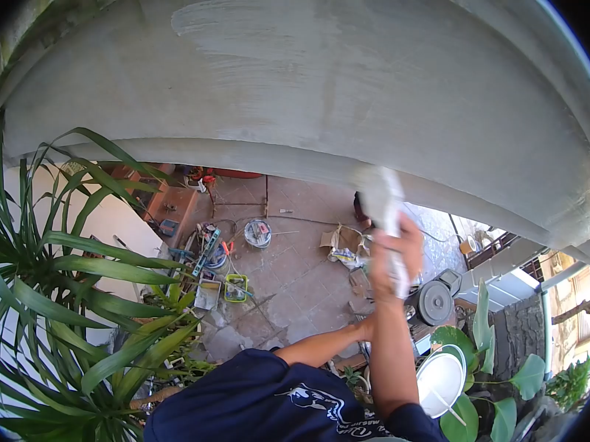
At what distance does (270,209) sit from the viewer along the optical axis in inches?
114.01

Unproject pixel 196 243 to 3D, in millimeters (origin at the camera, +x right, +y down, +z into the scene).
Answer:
(-1146, 262, 2463)

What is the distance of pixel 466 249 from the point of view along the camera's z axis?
2.873m

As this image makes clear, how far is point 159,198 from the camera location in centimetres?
255.4

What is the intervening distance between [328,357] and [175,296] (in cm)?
155.3

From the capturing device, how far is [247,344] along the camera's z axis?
6.925 ft

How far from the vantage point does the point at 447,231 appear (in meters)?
3.083

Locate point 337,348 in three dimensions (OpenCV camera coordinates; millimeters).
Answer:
(96, 278, 434)

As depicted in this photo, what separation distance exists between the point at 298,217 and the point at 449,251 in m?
2.393

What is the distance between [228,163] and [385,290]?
31.2cm

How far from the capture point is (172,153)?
33.7 cm

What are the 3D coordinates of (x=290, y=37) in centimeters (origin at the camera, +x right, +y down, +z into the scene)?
(-0.1, -15.6, 14.5)

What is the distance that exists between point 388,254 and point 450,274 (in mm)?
2122

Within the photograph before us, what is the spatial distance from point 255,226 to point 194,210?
0.970 m

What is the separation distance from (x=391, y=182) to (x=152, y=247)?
94.43 inches

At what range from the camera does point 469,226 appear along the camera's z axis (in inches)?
129.33

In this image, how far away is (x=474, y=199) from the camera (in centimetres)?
29.1

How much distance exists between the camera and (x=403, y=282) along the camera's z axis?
263 millimetres
